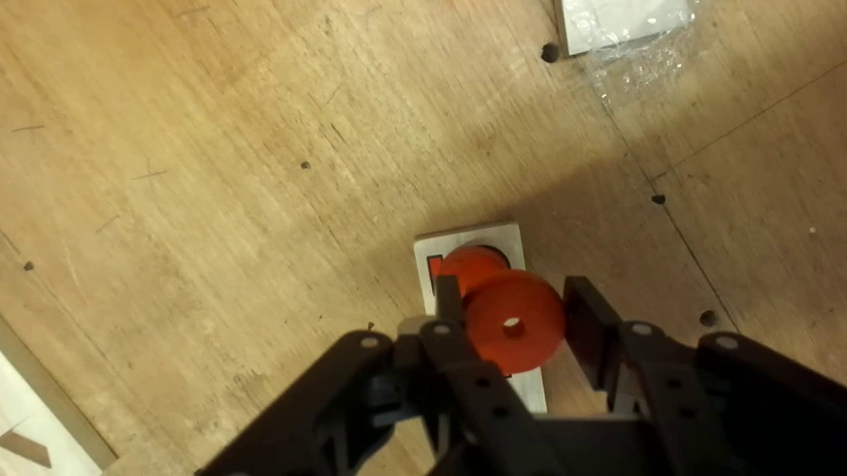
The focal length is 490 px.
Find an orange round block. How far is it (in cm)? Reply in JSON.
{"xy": [513, 301], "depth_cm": 16.4}
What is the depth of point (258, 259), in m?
0.26
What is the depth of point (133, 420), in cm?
28.7
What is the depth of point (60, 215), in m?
0.27
